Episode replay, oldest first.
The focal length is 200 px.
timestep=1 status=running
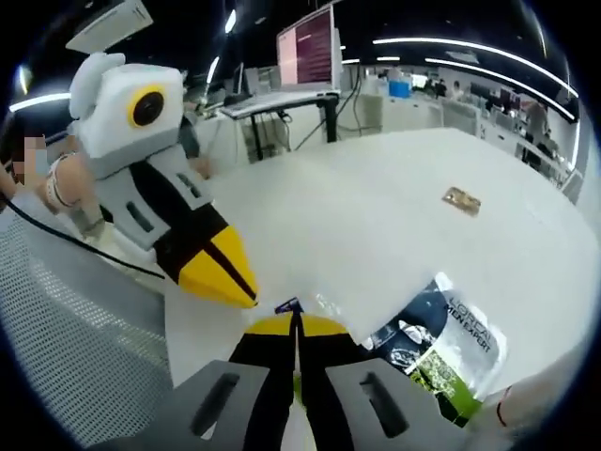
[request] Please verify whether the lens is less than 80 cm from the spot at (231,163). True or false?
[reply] false
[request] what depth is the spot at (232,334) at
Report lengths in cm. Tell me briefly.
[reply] Close to 13.9 cm.
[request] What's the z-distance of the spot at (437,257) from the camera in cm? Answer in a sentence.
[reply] The spot at (437,257) sits about 16.7 cm away.
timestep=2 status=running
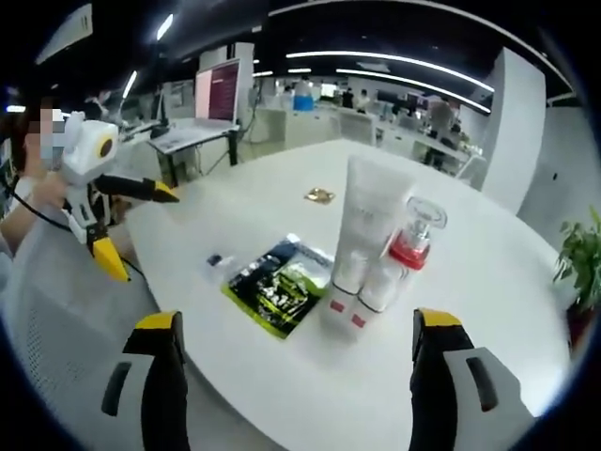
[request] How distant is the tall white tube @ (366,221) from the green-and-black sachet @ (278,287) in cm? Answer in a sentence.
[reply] It comes to 15.9 cm.
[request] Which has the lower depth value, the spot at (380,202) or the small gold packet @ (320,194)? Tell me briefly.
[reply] the spot at (380,202)
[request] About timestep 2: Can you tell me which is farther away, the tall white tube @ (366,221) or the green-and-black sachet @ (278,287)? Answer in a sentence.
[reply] The green-and-black sachet is the more distant one.
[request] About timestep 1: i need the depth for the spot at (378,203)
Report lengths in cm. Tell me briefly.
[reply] Estimated at 25.0 cm.
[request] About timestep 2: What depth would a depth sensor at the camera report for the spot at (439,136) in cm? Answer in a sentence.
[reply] It's about 264.6 cm away.
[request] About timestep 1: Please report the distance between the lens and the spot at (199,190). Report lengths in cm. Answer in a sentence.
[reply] Its depth is about 13.0 cm.
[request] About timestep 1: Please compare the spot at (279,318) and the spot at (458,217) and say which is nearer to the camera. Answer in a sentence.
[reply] I'd say the spot at (279,318).
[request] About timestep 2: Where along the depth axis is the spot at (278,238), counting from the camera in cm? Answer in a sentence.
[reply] That's 35.8 cm.
